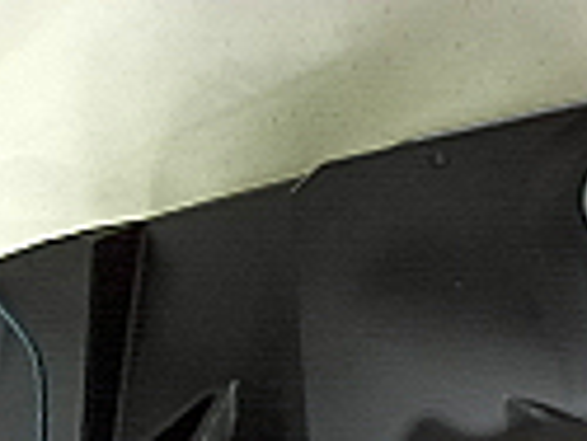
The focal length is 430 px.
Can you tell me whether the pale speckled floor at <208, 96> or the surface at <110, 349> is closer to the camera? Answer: surface at <110, 349>
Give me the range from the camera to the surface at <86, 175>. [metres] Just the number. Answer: 0.791
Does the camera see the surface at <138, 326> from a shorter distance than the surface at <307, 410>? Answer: no
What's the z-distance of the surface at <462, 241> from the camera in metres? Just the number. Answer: 0.204
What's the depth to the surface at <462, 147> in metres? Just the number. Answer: 0.211
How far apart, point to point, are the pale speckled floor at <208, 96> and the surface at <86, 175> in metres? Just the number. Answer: 0.300
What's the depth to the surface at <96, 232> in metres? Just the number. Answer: 0.378
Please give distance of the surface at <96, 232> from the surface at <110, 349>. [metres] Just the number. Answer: 0.102
